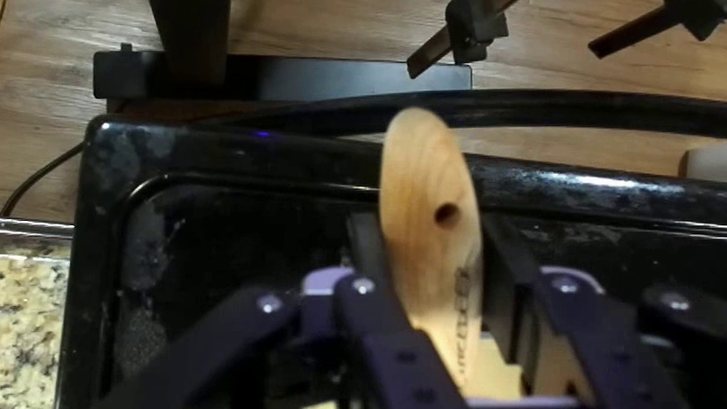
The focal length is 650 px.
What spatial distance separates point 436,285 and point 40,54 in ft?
3.73

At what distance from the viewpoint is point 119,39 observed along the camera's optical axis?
1.13m

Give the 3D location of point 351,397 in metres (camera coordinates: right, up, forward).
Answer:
(-0.002, -0.032, 0.109)

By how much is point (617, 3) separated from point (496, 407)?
1.42 meters

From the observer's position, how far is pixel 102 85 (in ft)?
3.39

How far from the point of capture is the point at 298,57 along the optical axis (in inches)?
43.89

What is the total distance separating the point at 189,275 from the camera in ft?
0.93

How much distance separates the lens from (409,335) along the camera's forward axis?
0.339ft

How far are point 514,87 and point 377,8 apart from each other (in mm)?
310

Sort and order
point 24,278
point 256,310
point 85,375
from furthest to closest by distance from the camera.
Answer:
1. point 24,278
2. point 85,375
3. point 256,310

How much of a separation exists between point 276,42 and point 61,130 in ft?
1.36

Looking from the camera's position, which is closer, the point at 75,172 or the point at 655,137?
the point at 75,172

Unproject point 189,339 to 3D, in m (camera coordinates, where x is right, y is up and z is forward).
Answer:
(-0.029, -0.023, 0.107)

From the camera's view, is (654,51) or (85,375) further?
(654,51)

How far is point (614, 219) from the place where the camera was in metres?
0.33

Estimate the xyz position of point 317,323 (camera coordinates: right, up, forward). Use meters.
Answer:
(-0.009, -0.022, 0.122)

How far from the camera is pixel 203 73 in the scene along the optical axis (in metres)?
0.90

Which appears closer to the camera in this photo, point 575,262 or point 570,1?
point 575,262

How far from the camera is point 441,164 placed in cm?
15.3

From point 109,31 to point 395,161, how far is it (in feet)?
3.65

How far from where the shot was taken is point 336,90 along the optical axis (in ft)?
3.69

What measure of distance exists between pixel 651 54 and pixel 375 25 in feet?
1.91

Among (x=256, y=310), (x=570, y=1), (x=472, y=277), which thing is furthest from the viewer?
(x=570, y=1)
